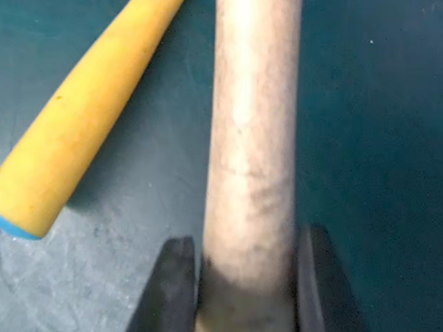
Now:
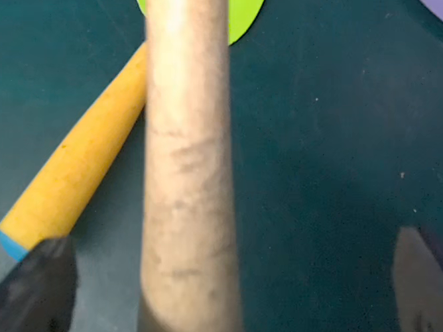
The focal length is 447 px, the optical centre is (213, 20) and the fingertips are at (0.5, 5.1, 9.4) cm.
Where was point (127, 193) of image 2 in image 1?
[137, 146]
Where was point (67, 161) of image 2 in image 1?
[63, 117]
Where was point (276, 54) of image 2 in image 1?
out of view
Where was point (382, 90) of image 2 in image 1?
out of view
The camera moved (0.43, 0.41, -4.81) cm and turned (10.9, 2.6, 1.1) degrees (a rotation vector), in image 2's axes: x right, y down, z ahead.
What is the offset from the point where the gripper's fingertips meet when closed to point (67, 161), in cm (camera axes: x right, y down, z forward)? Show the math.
In image 1: (63, 117)
Lens distortion: small, but non-square pixels can throw off triangulation
Depth by eye ≈ 19.9 cm
Right of the camera ≈ -6.5 cm
Down from the camera ≈ 5.9 cm
From the fingertips = (right, down, depth) - fingertips = (-6.5, 5.9, 19.9) - (0.5, 5.1, 9.4) = (-7.0, 0.8, 10.5) cm
Between the fingers? no
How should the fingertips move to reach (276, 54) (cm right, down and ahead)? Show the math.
In image 1: out of view, so can't triangulate
Depth by eye ≈ 24.7 cm
Right of the camera ≈ 3.5 cm
Down from the camera ≈ 1.7 cm
From the fingertips = (right, down, depth) - fingertips = (3.5, 1.7, 24.7) - (0.5, 5.1, 9.4) = (3.0, -3.4, 15.3) cm
Between the fingers? no
